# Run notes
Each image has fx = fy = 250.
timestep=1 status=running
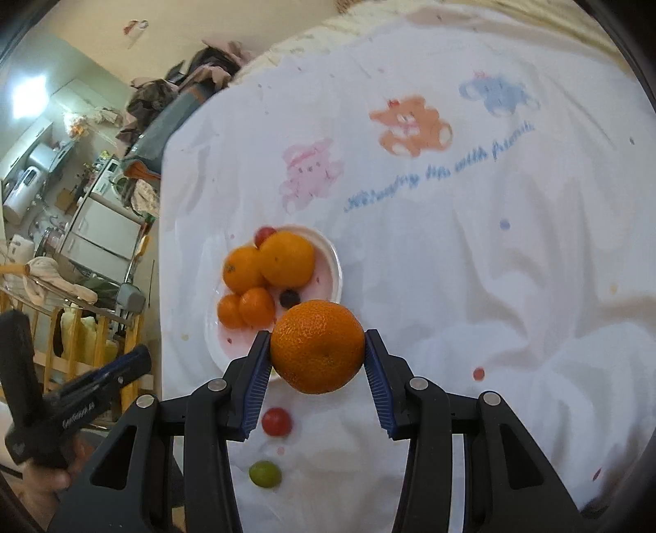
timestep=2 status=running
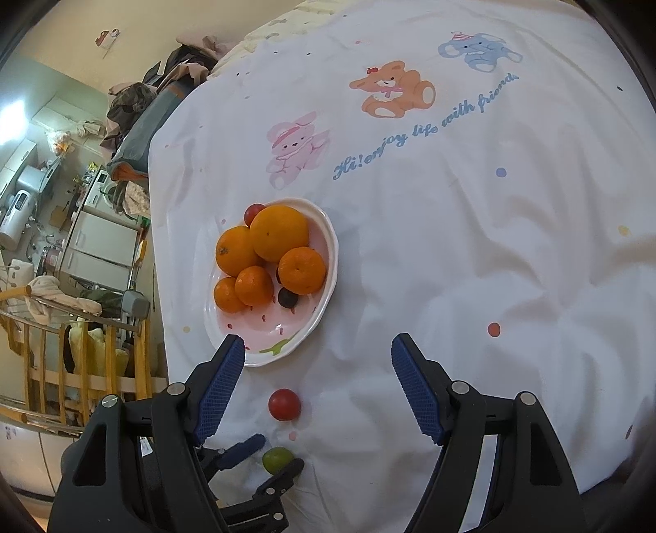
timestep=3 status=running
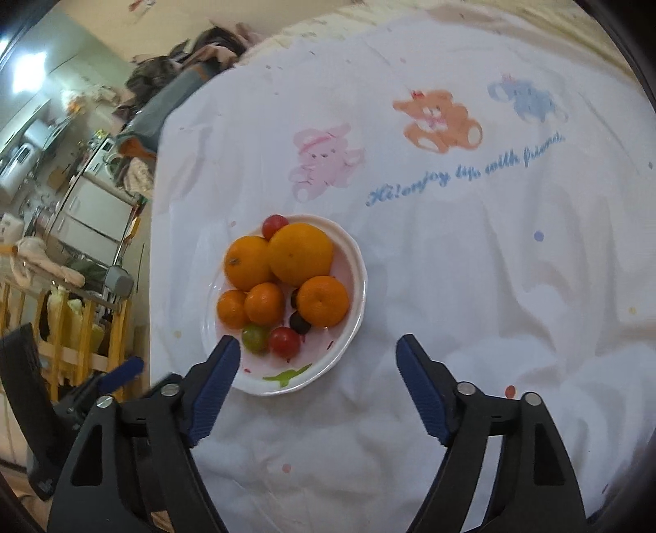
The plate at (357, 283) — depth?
22.2 centimeters.

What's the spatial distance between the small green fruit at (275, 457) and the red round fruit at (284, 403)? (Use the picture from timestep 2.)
5.7 centimeters.

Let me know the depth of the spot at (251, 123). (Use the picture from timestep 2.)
41.2 centimeters.

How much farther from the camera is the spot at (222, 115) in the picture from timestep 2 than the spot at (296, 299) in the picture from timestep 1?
21.5 centimeters.

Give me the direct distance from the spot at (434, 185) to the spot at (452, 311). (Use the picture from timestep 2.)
11.4 centimeters.

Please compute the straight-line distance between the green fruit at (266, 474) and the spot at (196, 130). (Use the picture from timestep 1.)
71.9 centimeters.

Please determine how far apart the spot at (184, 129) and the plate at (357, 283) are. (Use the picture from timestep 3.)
50.8 centimeters.

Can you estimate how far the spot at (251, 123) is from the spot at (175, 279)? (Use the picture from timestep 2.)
31.8 centimeters.

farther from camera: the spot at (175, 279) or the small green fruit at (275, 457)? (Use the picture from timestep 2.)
The spot at (175, 279).

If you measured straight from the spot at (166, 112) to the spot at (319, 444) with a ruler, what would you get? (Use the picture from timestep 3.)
71.7 centimeters.

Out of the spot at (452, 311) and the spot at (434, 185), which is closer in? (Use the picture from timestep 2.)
The spot at (452, 311).

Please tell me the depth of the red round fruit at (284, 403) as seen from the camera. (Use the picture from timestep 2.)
21.0 centimeters.

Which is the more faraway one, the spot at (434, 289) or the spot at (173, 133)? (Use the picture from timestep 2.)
The spot at (173, 133).

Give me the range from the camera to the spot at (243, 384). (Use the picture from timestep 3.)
21.8 centimeters.

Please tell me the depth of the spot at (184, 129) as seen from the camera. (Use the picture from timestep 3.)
43.6 centimeters.

